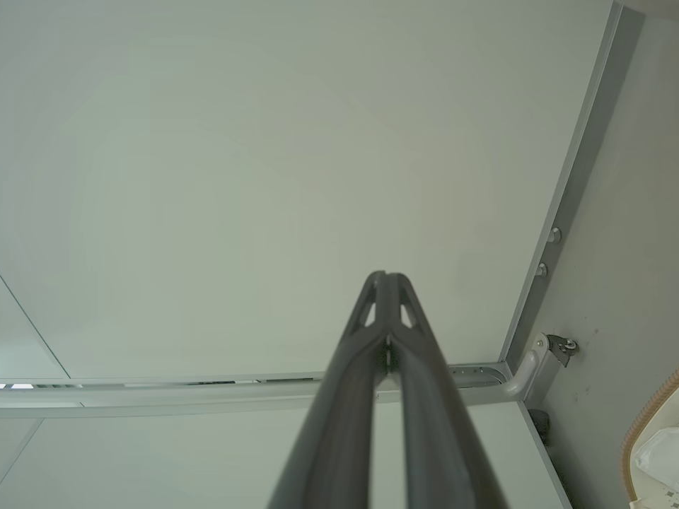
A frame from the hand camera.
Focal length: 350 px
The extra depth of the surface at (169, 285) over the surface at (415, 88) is 22 cm.
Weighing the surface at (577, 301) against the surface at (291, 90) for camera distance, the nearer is the surface at (291, 90).
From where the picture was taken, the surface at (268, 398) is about 85 cm away.
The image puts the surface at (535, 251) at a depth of 73 cm.
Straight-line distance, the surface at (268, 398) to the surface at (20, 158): 67 cm.
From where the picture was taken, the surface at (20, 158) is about 63 cm away.
